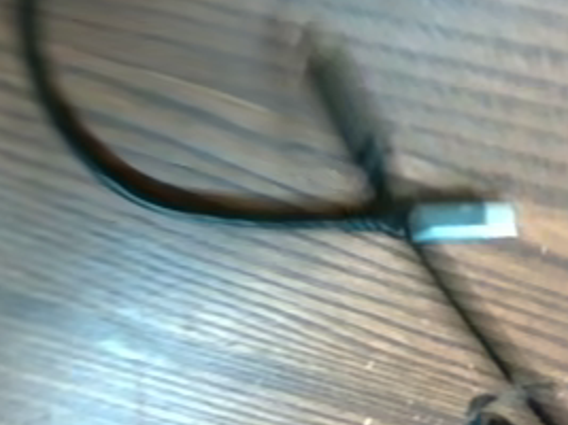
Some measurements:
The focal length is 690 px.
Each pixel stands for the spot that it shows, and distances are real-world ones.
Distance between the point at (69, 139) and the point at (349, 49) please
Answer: 7.2 centimeters
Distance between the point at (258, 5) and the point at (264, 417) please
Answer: 12.5 centimeters
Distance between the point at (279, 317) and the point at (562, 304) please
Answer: 8.1 centimeters
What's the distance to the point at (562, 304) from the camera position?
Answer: 20.6 centimeters
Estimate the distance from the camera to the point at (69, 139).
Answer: 16.8 centimeters
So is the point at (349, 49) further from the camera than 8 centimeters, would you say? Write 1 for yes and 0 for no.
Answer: 1
